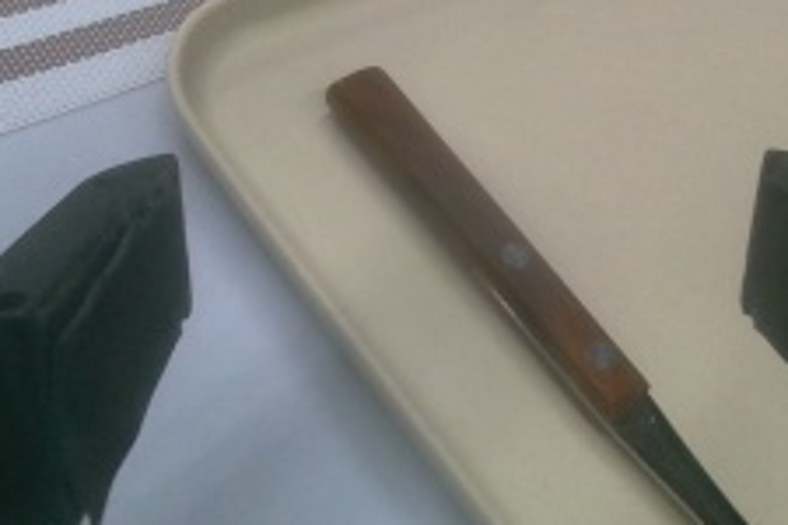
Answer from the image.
**Question:** How wide is the wooden handle where the fingers would close on it in m?
**Answer:** 0.013 m

**Question:** So how long's the wooden handle in m?
**Answer:** 0.098 m

**Question:** Give me the range from the camera to the wooden handle. In m, please.
**Answer:** 0.186 m

